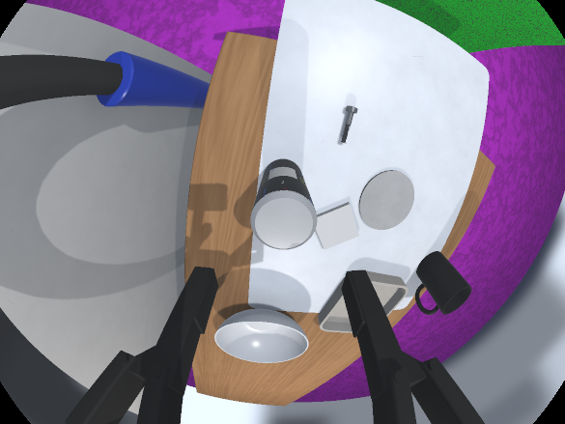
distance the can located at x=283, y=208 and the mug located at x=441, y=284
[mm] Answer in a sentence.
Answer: From the can located at x=283, y=208 to the mug located at x=441, y=284 it is 346 mm.
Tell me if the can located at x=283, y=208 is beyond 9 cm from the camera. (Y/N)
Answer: Y
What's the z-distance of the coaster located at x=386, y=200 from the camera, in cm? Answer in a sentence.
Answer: Along the camera's viewing axis, the coaster located at x=386, y=200 is 29.0 cm out.
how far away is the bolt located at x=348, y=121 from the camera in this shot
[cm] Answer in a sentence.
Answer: The z-distance from the camera to the bolt located at x=348, y=121 is 23.5 cm.
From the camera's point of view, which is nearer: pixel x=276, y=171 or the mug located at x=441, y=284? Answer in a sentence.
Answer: Between the mug located at x=441, y=284 and pixel x=276, y=171, the nearer to the camera turns out to be pixel x=276, y=171.
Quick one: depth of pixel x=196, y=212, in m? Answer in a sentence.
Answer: The distance from the camera to pixel x=196, y=212 is 0.302 m.
